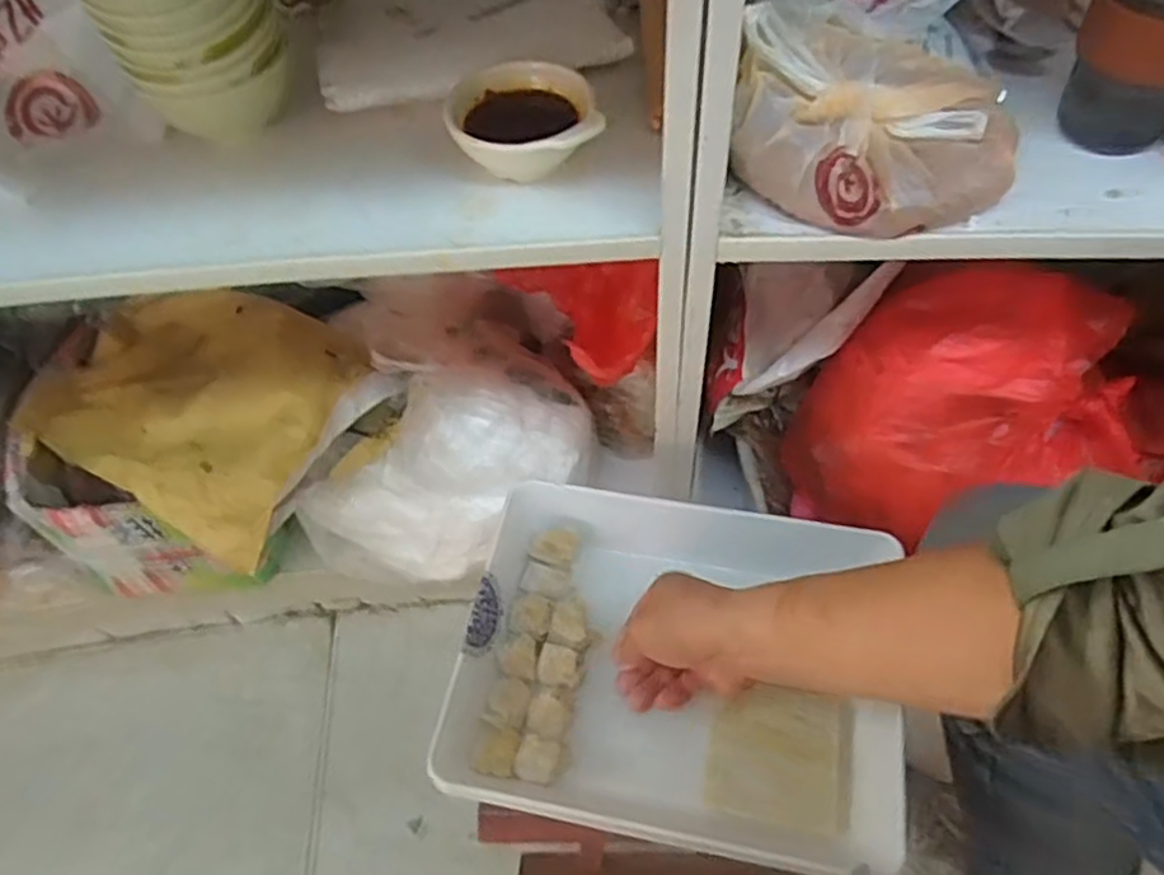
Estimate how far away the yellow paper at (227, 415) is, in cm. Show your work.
Edge pixels: (40, 372), (278, 526)
True span ~ 28.6 cm
Span in the image = sqrt((278 - 40)**2 + (526 - 372)**2) = 283 px
Focal length ~ 810 px
Distance = focal length * true span / span in the image = 810 * 28.6 / 283 = 81.9 cm
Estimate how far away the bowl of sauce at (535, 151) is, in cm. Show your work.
Edge pixels: (443, 119), (606, 120)
True span ~ 11.3 cm
Span in the image = sqrt((606 - 443)**2 + (120 - 119)**2) = 163 px
Distance = focal length * true span / span in the image = 810 * 11.3 / 163 = 56.2 cm
